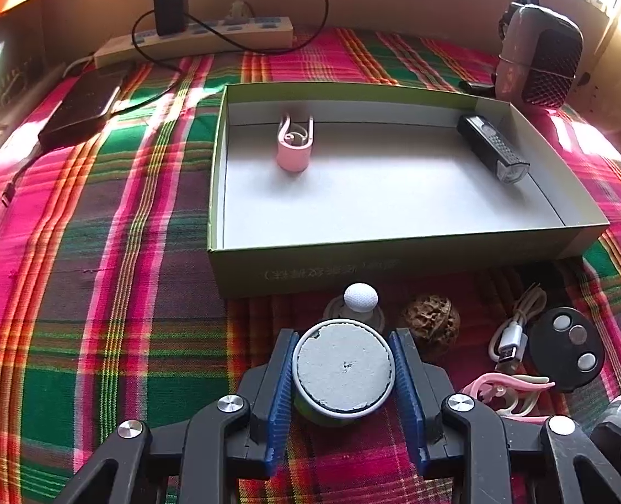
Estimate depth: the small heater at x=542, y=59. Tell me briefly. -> Roughly 255 millimetres.
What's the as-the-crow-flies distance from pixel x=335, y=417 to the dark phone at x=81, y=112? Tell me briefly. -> Roughly 310 millimetres in a straight line.
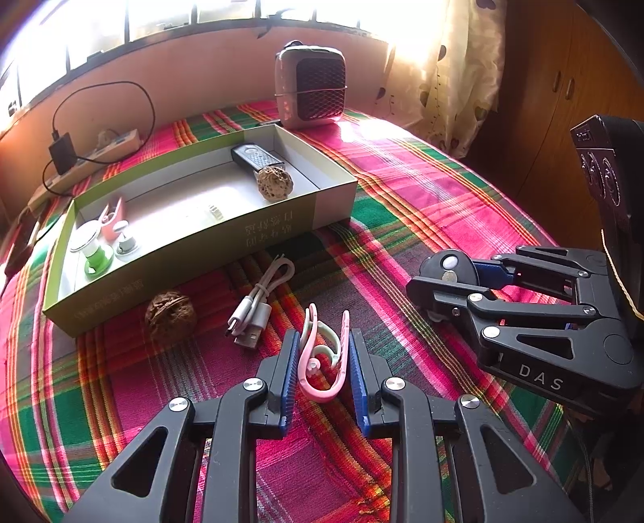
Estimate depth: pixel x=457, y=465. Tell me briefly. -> Roughly 48 millimetres.
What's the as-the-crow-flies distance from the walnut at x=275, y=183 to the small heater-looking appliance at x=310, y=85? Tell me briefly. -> Roughly 211 millimetres in a straight line.
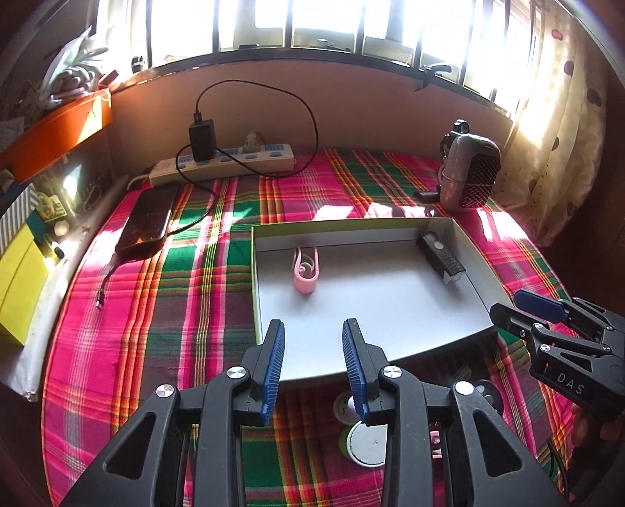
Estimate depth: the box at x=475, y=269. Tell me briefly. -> Roughly 233 millimetres.
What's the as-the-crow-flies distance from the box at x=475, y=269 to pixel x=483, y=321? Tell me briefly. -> Roughly 61 millimetres in a straight line.
